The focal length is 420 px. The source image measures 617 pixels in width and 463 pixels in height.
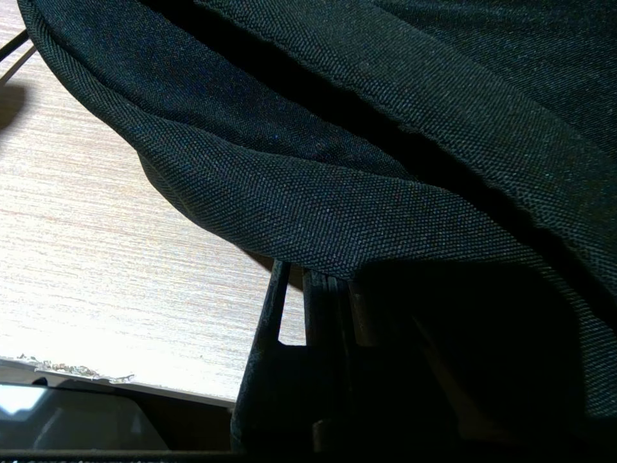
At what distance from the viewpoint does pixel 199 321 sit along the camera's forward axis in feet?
0.64

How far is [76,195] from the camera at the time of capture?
20.6 centimetres

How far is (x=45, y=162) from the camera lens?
21.1cm

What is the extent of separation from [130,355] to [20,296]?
0.06 meters

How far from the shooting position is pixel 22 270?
0.629 ft

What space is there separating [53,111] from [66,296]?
0.348 feet

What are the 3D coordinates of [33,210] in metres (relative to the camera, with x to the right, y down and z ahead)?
(-0.141, -0.011, 0.203)

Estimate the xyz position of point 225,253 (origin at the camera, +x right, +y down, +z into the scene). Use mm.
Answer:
(-43, 12, 212)

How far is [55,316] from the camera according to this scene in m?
0.19

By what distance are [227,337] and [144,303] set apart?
0.04 m

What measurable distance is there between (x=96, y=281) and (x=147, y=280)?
0.083 feet

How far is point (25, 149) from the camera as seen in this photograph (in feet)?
0.70

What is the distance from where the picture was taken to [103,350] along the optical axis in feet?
0.61

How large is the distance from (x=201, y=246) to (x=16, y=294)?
0.297 feet

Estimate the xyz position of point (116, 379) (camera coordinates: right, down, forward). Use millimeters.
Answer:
(-86, 66, 179)

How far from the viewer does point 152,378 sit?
184mm

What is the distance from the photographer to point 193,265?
20.5 cm

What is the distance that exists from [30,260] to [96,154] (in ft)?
0.21
